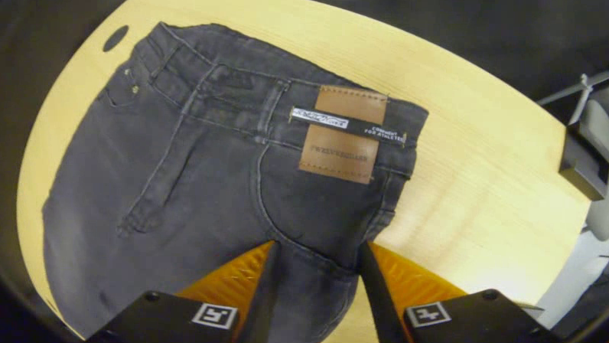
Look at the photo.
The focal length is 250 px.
1. At what distance from the camera does pixel (305,220) appear? No need to be exact.
141mm
2. Where along the depth axis is pixel (213,223), counting from the camera? No need to be exact.
147mm
3. Range to pixel (327,276)? No need to be exact.
136mm
4. From the camera, how far is pixel (184,227)? No need to be exact.
149mm
